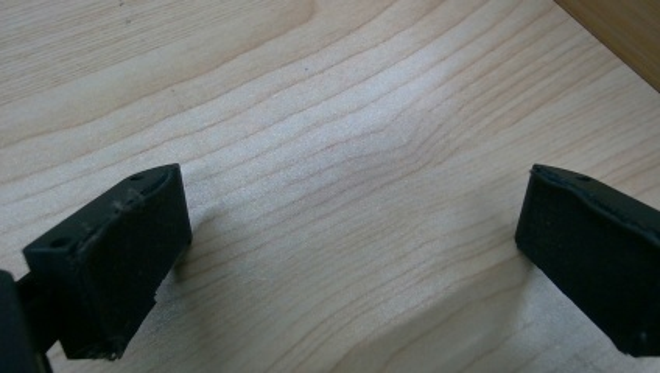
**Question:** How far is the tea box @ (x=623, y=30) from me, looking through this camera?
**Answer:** 4.5 inches

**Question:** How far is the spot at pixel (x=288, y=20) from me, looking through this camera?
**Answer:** 4.9 inches

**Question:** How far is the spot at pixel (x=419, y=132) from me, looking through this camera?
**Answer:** 4.2 inches

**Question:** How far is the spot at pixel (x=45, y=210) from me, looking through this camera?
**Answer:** 3.8 inches

